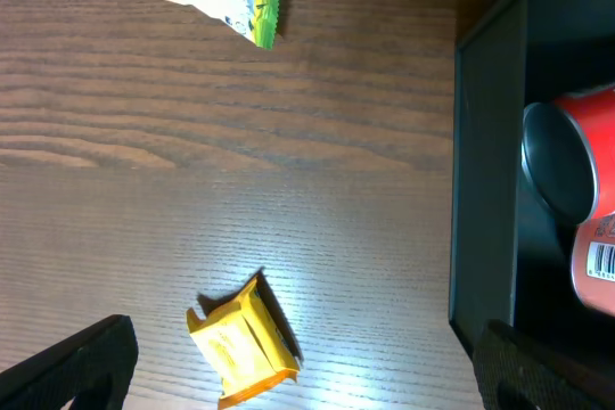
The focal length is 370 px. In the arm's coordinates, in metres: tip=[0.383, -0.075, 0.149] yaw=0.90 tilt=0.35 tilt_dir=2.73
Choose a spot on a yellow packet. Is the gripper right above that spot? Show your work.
Yellow packet: pixel (239, 341)
Spot straight below the gripper: (323, 226)
Offset right in the picture: about -0.053 m
Offset up in the picture: about -0.074 m
Picture right, in the arm's axes = (cos(yaw), sin(yaw)) = (cos(0.90), sin(0.90)) = (0.622, 0.783)
Picture up, in the arm's axes = (-sin(yaw), cos(yaw)) = (-0.783, 0.622)
Move = offset right * picture right + offset up * picture up = -0.053 * (0.622, 0.783) + (-0.074) * (-0.783, 0.622) = (0.025, -0.088) m
Target = tip + move = (0.383, -0.075) + (0.025, -0.088) = (0.408, -0.163) m
Distance to move = sqrt(0.025^2 + (-0.088)^2) = 0.091 m
Lined up (within 0.02 m)? 0.091 >= 0.02, so no
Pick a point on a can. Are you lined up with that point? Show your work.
Can: pixel (593, 131)
Spot straight below the gripper: (323, 226)
Offset right in the picture: about 0.124 m
Offset up in the picture: about 0.059 m
Picture right, in the arm's axes = (cos(yaw), sin(yaw)) = (cos(0.90), sin(0.90)) = (0.622, 0.783)
Picture up, in the arm's axes = (-sin(yaw), cos(yaw)) = (-0.783, 0.622)
Move = offset right * picture right + offset up * picture up = 0.124 * (0.622, 0.783) + 0.059 * (-0.783, 0.622) = (0.031, 0.134) m
Target = tip + move = (0.383, -0.075) + (0.031, 0.134) = (0.414, 0.059) m
Distance to move = sqrt(0.031^2 + 0.134^2) = 0.138 m
Lined up (within 0.02 m)? 0.138 >= 0.02, so no
